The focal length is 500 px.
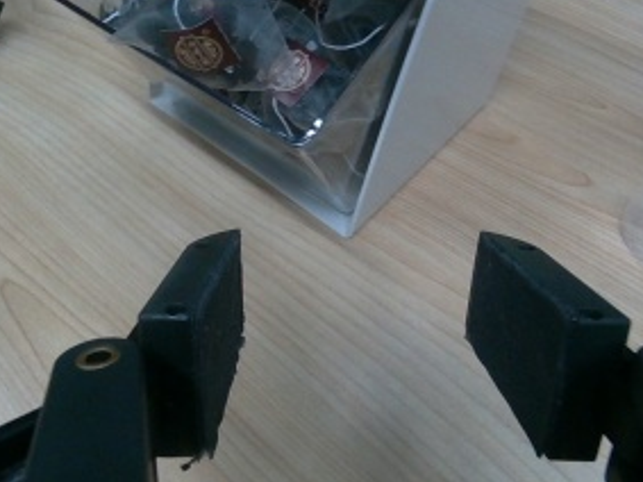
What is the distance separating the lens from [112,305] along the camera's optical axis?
0.641ft

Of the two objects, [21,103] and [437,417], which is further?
[21,103]

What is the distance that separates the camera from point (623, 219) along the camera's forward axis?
0.755 feet

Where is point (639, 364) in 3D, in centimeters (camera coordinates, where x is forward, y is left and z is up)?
(6.7, -4.3, -1.7)

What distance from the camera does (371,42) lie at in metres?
0.154

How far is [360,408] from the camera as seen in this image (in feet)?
0.581

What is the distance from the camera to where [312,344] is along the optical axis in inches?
7.50

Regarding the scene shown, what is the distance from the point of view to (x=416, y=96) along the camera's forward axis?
185 mm

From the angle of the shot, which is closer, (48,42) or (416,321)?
(416,321)

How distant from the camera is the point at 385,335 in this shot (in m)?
0.195

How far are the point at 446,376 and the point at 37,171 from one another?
0.208 metres

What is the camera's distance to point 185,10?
15.6 centimetres

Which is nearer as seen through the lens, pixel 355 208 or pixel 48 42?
pixel 355 208

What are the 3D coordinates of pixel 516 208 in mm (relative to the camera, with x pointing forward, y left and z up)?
(237, -92, 16)

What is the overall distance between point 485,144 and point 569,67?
9.7 cm

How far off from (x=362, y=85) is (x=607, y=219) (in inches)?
5.85

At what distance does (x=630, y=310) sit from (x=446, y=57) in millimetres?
129

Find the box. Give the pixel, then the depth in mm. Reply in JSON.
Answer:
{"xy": [464, 78], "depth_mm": 220}
